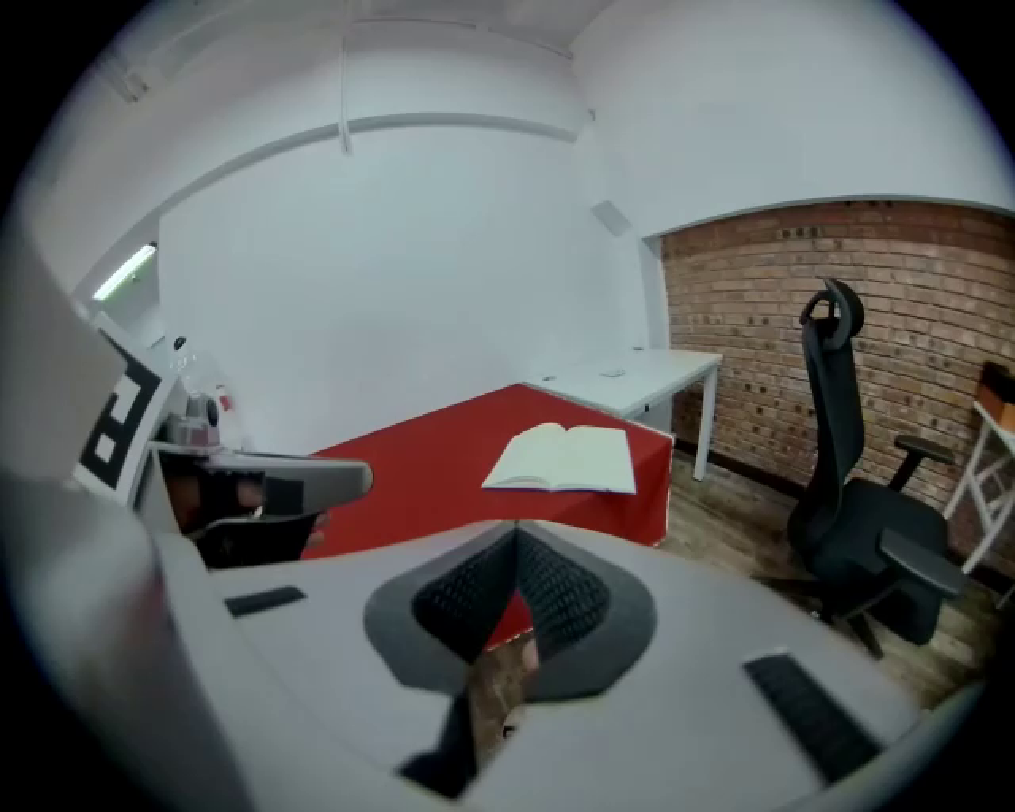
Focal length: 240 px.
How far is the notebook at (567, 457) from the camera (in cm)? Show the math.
Actual span ≈ 29.2 cm
Endpoints: (499, 455), (629, 460)
Span in the image = √((629 − 499)² + (460 − 455)²) = 130 px
Distance from the camera = focal length × actual span ÷ span in the image = 240 × 29.2 ÷ 130 = 53.9 cm
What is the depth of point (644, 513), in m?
0.500
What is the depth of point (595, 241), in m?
1.192
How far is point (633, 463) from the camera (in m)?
0.451
